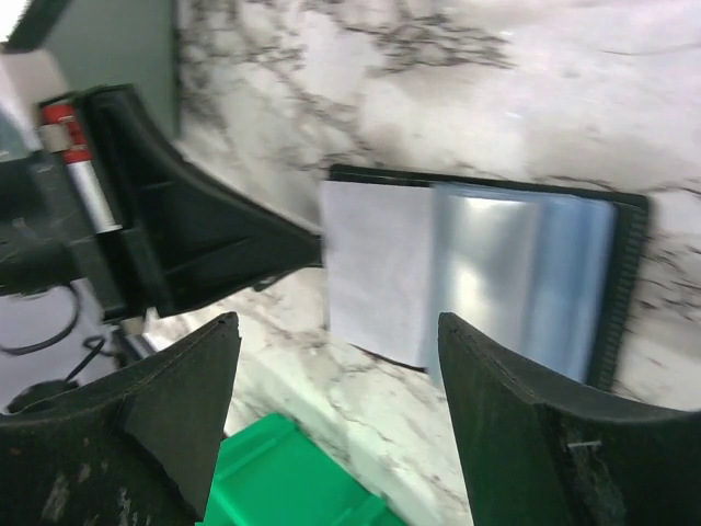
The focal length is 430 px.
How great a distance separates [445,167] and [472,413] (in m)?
0.12

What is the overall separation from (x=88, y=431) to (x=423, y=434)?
213mm

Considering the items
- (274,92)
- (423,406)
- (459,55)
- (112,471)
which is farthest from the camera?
(274,92)

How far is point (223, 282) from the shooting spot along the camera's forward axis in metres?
0.22

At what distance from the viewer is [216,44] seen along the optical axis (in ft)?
0.96

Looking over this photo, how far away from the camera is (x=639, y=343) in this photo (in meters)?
0.16

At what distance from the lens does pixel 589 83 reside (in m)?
0.15

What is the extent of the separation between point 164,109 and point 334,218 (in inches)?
7.62

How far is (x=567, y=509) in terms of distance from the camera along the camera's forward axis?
0.208 ft

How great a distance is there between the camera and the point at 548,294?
17.1 centimetres

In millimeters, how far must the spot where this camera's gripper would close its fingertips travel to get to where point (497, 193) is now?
85

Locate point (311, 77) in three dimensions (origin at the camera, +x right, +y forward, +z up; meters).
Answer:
(-0.024, 0.241, 0.106)

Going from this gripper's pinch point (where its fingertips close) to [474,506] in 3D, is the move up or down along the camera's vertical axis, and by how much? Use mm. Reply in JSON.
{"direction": "down", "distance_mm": 40}

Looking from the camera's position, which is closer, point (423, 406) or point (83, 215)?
point (83, 215)

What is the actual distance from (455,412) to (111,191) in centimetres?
14.9

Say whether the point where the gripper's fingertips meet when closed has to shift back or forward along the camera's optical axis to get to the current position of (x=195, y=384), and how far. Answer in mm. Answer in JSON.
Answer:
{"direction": "back", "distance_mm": 42}

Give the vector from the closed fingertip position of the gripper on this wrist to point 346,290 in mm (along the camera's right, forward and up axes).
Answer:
(2, 100, 5)

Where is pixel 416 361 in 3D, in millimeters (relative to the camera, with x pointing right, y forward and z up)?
(34, 230, -51)

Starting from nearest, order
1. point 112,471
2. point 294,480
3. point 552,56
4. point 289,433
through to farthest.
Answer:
point 112,471
point 552,56
point 294,480
point 289,433

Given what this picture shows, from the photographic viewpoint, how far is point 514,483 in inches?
3.09

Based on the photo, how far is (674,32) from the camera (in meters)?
0.13

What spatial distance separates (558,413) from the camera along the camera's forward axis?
62 millimetres

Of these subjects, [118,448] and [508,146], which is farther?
[508,146]

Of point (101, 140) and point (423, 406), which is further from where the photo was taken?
point (423, 406)

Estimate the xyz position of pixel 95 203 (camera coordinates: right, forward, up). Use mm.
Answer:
(-101, 166, 24)

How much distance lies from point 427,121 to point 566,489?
6.73 inches

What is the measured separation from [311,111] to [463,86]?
0.317ft
